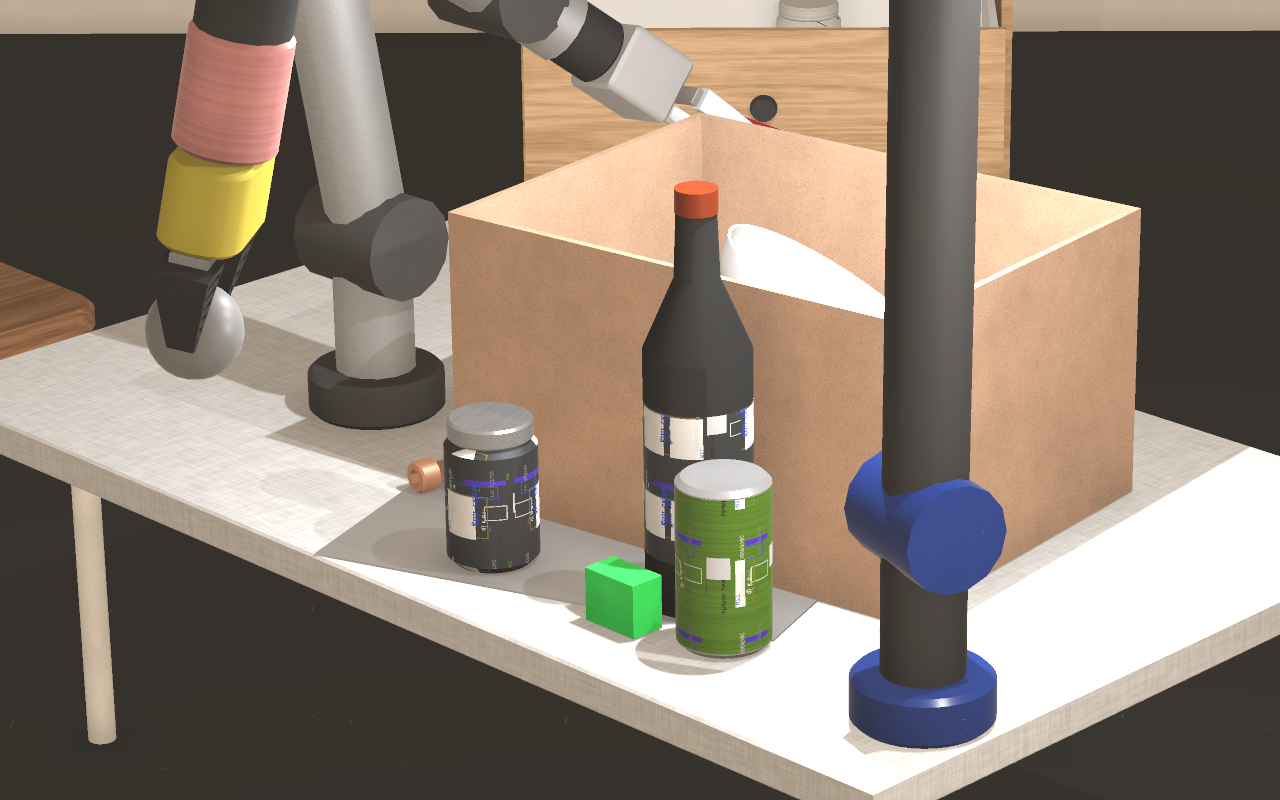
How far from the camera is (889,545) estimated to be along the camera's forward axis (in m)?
2.638

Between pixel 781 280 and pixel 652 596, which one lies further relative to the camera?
pixel 781 280

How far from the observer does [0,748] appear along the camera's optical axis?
4.142 metres

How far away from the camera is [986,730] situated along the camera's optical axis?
268.9 centimetres

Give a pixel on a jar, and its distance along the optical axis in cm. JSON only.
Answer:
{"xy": [491, 487], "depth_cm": 291.5}

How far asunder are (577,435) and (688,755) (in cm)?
116.5

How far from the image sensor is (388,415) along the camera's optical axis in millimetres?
3204

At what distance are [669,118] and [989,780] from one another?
2.833ft

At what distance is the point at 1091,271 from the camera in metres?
2.957

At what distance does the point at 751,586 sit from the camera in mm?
2787

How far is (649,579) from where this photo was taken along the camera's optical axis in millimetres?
2832

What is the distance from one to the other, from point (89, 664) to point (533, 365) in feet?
4.093

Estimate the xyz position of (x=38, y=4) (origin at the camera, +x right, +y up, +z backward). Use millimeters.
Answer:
(-946, 622, -6534)

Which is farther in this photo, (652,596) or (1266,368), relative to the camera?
(1266,368)

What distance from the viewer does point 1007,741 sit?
270.4cm

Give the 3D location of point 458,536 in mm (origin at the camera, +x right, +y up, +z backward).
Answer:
(-128, -97, -2939)

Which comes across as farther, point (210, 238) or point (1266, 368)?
point (1266, 368)

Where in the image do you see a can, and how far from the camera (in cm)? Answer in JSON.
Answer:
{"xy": [723, 558], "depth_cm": 277.4}

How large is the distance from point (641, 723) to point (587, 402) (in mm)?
302
